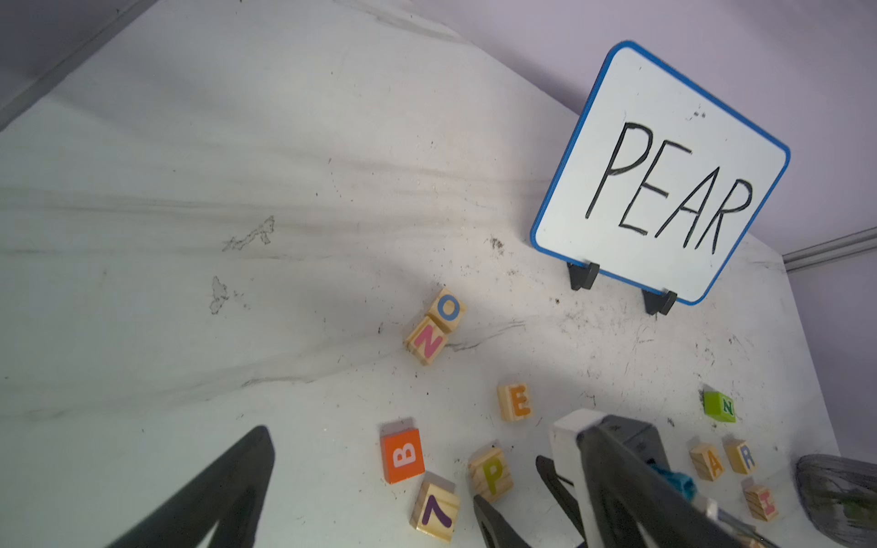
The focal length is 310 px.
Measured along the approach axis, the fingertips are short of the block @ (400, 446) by 9.3 cm.
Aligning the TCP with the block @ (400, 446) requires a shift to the left.
